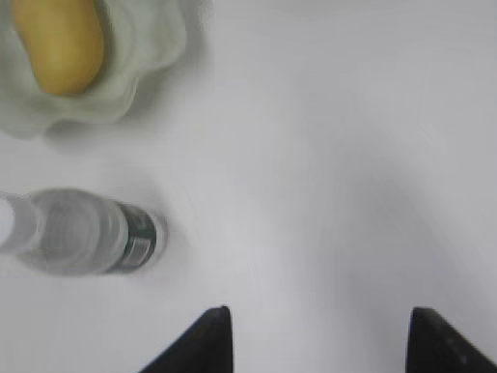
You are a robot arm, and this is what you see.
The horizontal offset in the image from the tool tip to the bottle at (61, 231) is 148 millimeters left.
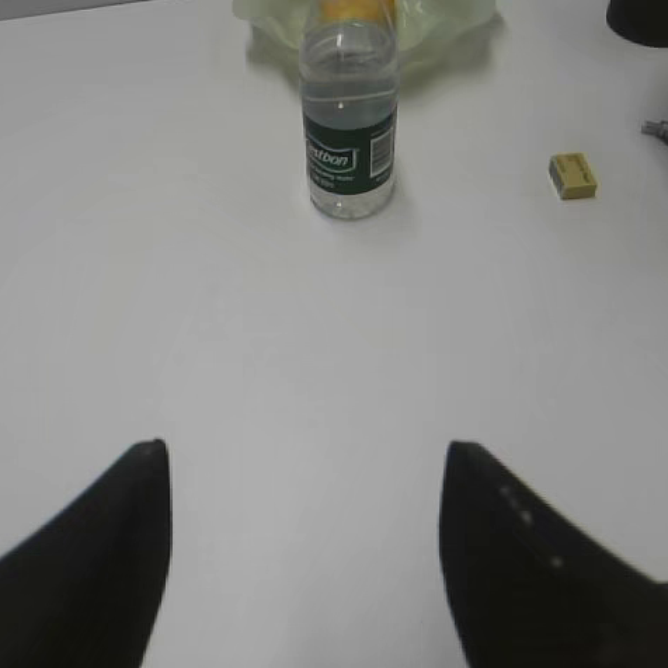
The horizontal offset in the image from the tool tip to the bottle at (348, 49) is 28 millimeters right.
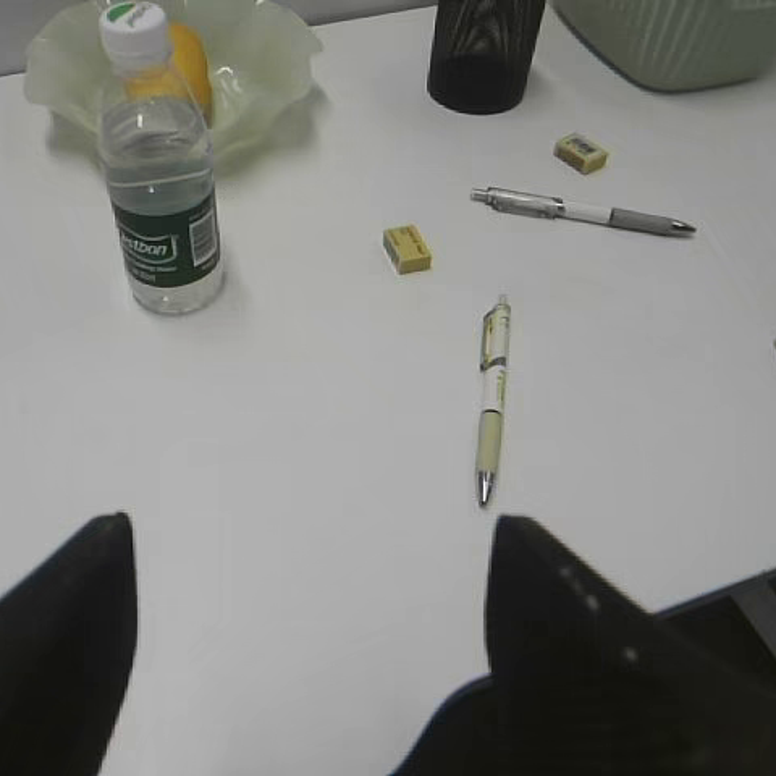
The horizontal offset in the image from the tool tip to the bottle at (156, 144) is 73 millimeters left.
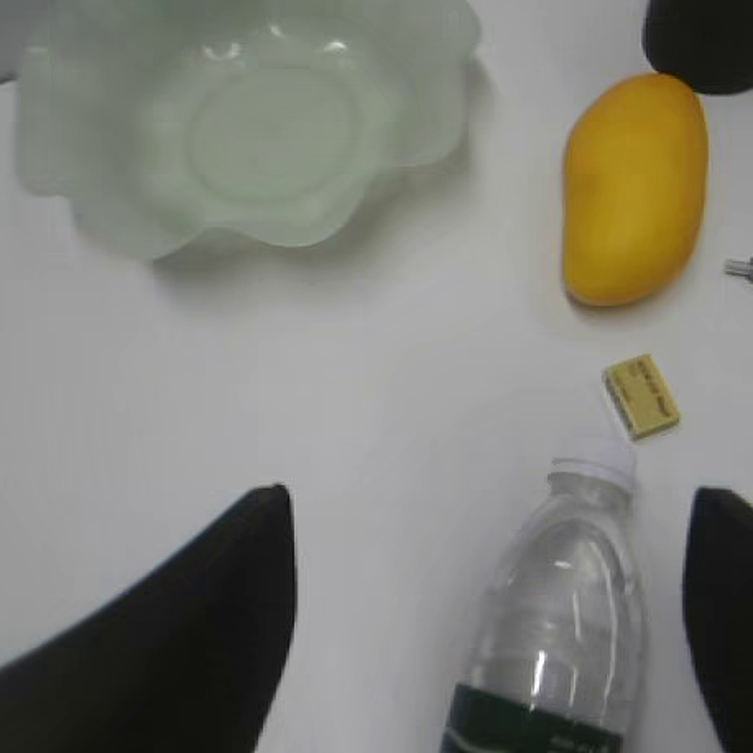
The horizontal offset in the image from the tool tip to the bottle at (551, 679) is 23 millimeters right.
